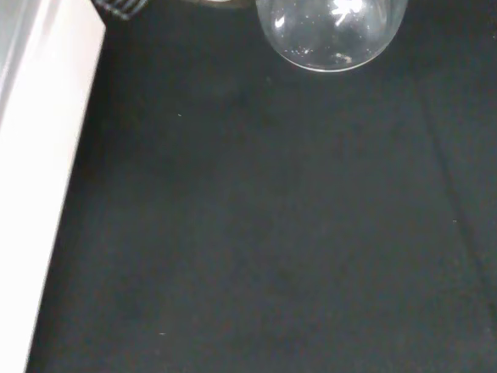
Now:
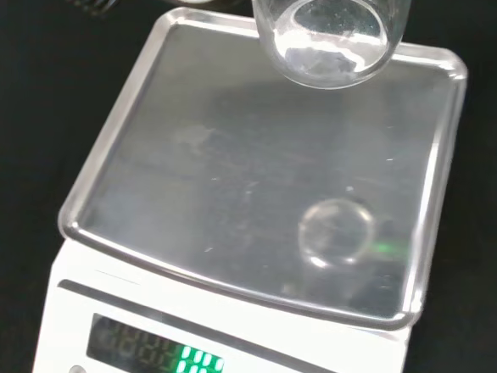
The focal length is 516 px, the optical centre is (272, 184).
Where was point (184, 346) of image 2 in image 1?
out of view
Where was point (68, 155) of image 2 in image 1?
out of view
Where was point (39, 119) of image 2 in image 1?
out of view
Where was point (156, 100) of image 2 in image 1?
out of view
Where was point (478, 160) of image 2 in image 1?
[136, 57]
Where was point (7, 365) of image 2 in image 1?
out of view
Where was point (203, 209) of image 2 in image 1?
out of view
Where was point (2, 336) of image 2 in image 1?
out of view
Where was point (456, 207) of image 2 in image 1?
[116, 104]
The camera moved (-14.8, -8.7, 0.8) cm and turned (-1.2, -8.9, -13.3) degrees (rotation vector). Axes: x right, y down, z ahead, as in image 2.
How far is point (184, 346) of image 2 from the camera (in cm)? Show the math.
In image 1: out of view, so can't triangulate
Depth by eye ≈ 27.0 cm
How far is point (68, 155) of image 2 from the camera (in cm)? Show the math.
In image 1: out of view, so can't triangulate
Depth by eye ≈ 37.8 cm
